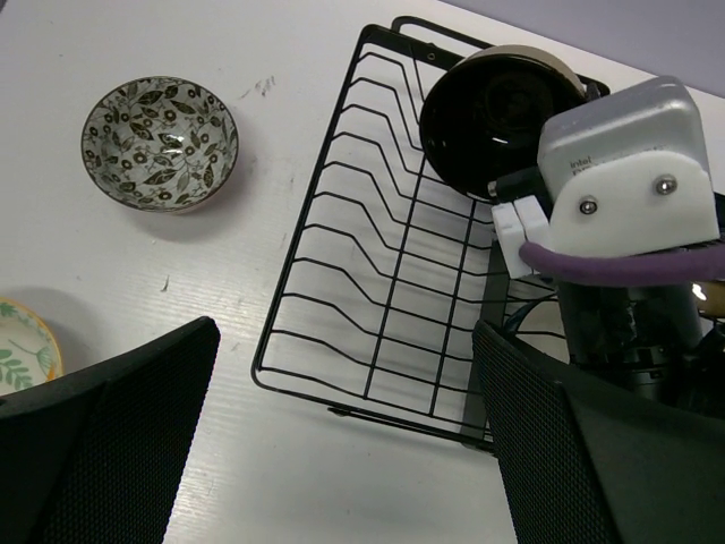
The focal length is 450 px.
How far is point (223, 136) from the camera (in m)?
0.379
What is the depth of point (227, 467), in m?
0.354
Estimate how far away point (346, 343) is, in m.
0.393
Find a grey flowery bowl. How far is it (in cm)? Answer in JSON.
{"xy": [160, 144], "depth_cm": 39.2}
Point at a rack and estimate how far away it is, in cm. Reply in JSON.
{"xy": [393, 257], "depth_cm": 42.0}
